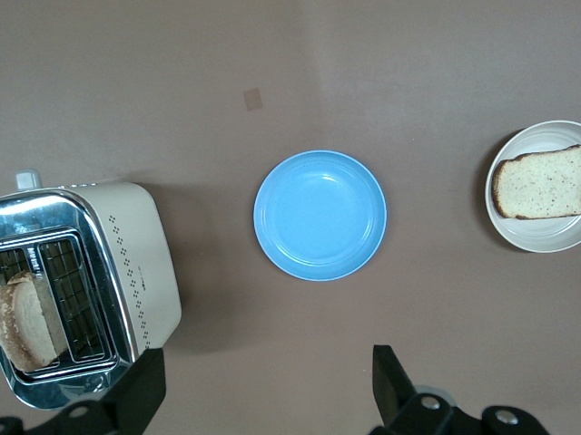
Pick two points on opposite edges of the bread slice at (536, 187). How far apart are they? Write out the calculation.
Real span ≈ 9.9 cm
Edges: (536, 153), (536, 218)
Span in the image = 218 − 153 = 65 px
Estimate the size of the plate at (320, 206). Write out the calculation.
Real span ≈ 20.1 cm
Edges: (253, 215), (387, 215)
Span in the image = 387 − 253 = 134 px
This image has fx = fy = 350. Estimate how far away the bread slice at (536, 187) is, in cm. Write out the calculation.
Distance from the camera = focal length × real span ÷ span in the image = 350 × 9.9 ÷ 65 = 53.3 cm
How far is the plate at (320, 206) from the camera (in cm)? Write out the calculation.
Distance from the camera = focal length × real span ÷ span in the image = 350 × 20.1 ÷ 134 = 52.5 cm
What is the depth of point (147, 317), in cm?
43.1
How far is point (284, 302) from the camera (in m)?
0.571
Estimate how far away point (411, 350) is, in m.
0.585
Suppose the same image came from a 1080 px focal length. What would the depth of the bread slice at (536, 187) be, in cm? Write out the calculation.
Distance from the camera = focal length × real span ÷ span in the image = 1080 × 9.9 ÷ 65 = 164.5 cm
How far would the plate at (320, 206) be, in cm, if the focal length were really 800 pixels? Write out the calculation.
Distance from the camera = focal length × real span ÷ span in the image = 800 × 20.1 ÷ 134 = 120.0 cm
